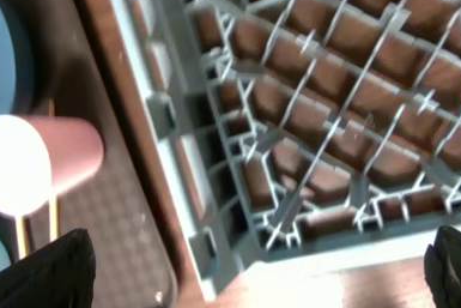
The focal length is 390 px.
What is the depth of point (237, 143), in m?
0.33
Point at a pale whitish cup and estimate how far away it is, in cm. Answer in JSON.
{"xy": [36, 152], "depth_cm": 29.7}
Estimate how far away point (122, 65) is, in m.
0.36
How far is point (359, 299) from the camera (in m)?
0.33
